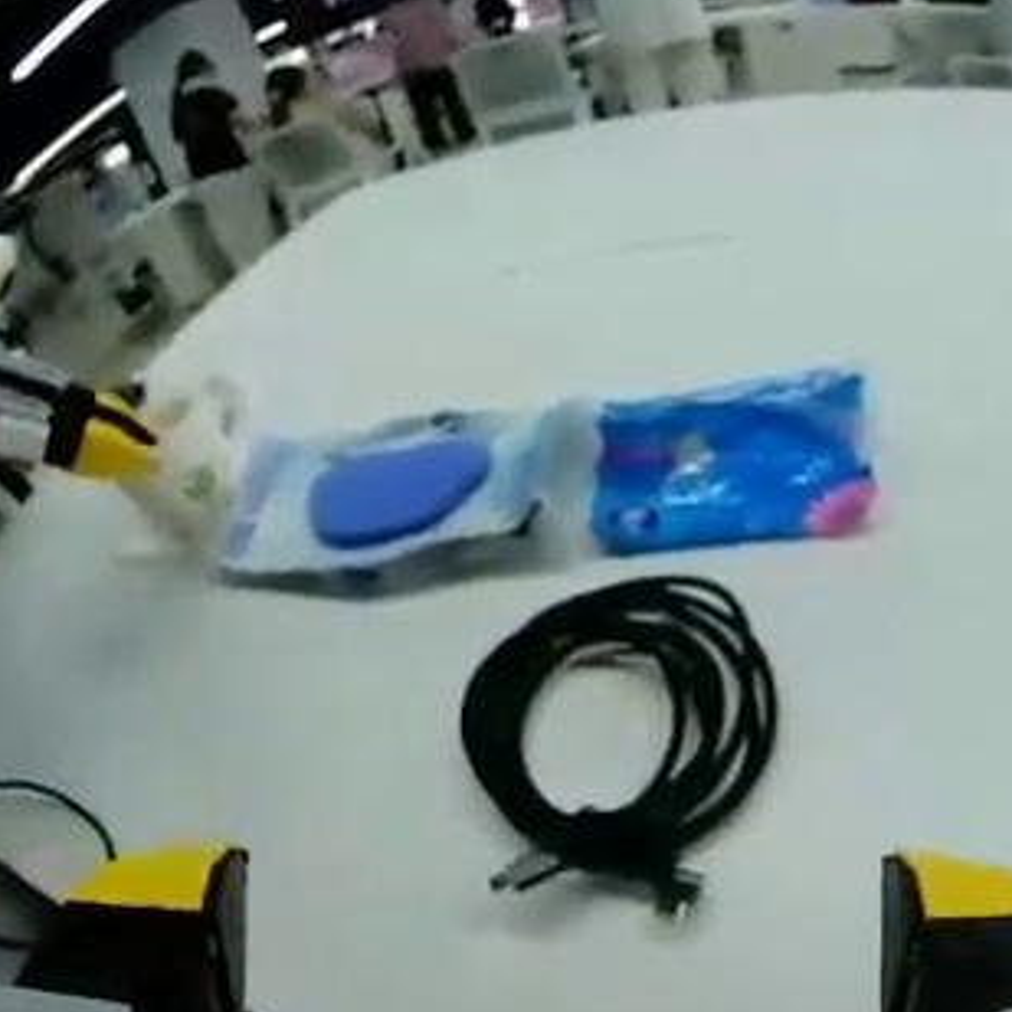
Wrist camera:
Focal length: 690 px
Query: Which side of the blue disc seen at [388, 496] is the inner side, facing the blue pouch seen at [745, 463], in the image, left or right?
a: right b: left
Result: a
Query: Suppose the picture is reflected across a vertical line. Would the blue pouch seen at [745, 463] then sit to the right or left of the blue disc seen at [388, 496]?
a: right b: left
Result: b
